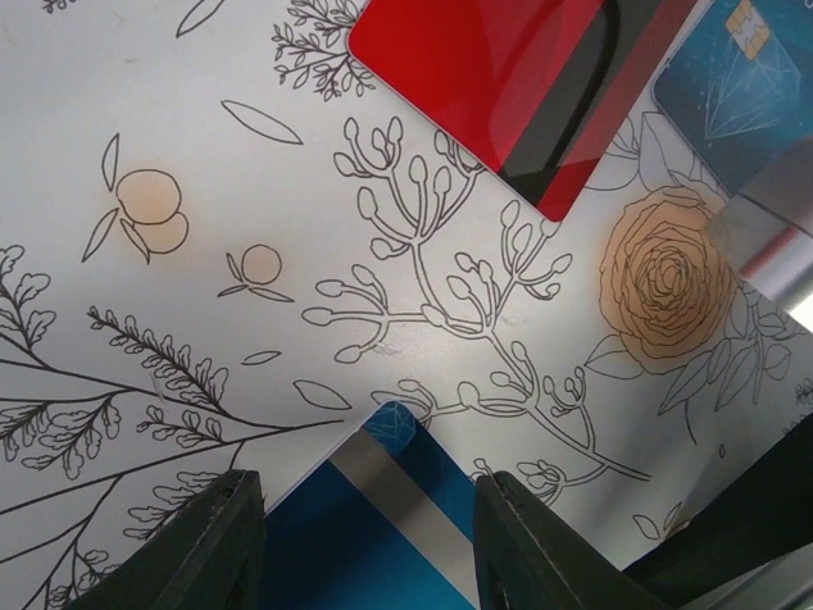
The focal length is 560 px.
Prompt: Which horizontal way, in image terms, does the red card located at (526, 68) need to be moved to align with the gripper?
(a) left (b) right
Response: a

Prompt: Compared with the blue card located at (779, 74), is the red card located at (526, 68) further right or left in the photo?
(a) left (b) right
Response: a

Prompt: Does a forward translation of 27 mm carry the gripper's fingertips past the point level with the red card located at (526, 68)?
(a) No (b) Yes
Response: a

